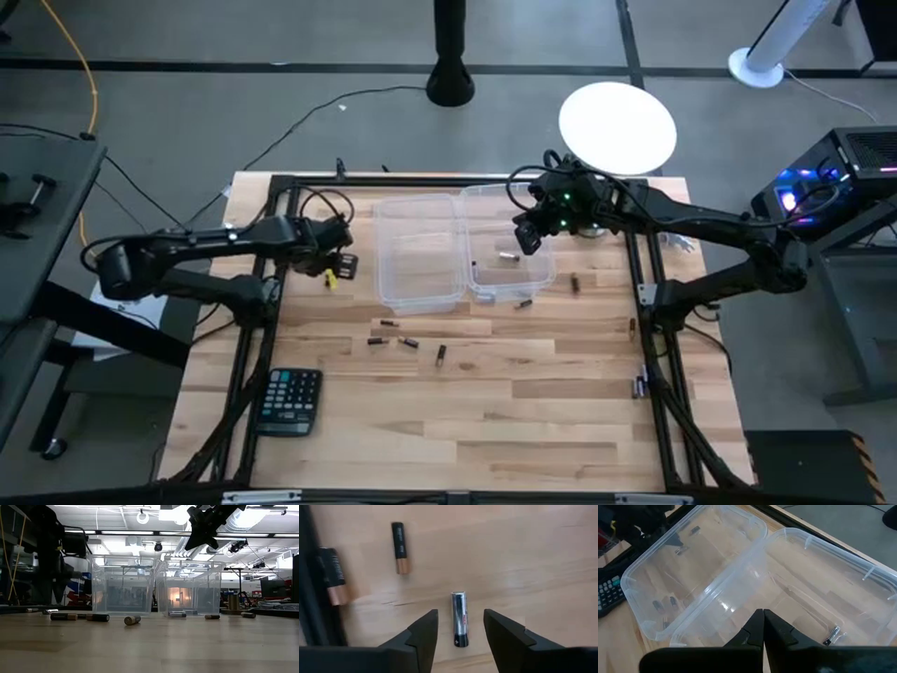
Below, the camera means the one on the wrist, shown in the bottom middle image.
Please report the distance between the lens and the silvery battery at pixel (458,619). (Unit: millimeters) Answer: Its depth is about 133mm.
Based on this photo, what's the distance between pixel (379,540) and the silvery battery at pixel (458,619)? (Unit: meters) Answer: roughly 0.099m
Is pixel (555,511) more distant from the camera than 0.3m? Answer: no
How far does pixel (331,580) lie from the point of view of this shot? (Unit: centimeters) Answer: Maybe 12.5cm.
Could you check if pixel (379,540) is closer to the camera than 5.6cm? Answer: no
